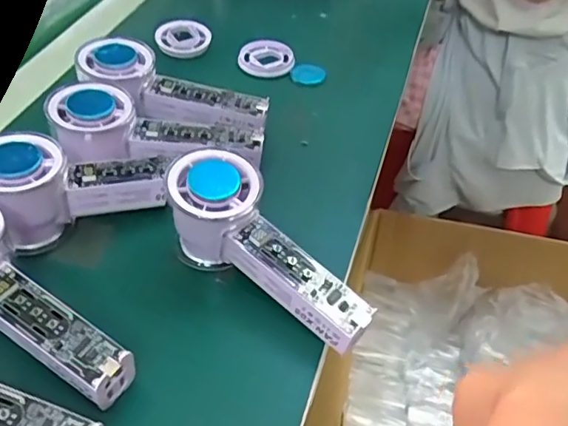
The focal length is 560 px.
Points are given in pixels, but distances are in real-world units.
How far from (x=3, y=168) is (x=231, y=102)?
17.3cm

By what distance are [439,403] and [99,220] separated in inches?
29.60

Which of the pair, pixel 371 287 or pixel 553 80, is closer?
pixel 553 80

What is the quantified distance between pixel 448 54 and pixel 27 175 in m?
0.642

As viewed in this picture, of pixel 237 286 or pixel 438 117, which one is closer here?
pixel 237 286

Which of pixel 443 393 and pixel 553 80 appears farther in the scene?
pixel 443 393

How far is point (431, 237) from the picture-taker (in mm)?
967

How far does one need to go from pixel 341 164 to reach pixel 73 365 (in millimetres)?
598

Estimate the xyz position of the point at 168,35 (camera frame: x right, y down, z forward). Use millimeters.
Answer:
(-111, -170, 536)

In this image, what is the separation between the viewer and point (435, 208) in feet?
3.223

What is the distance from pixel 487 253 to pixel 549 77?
0.311 m

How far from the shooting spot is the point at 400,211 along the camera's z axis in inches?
36.72

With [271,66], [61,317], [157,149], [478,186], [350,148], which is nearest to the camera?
[61,317]

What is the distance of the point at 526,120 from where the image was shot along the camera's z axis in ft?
2.774

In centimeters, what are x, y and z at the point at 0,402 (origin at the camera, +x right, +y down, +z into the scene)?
(-13.3, 8.9, 26.1)

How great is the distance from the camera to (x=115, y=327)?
0.333m

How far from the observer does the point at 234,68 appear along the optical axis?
1.734 ft

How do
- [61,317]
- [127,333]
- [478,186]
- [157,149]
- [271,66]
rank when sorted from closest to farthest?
[61,317], [127,333], [157,149], [271,66], [478,186]

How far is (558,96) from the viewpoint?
848 mm

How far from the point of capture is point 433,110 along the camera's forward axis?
2.783ft

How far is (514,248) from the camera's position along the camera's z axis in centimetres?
94.7

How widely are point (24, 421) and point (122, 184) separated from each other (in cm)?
15.9

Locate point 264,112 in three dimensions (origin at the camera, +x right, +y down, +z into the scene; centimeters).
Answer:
(-1.5, -7.7, 42.9)
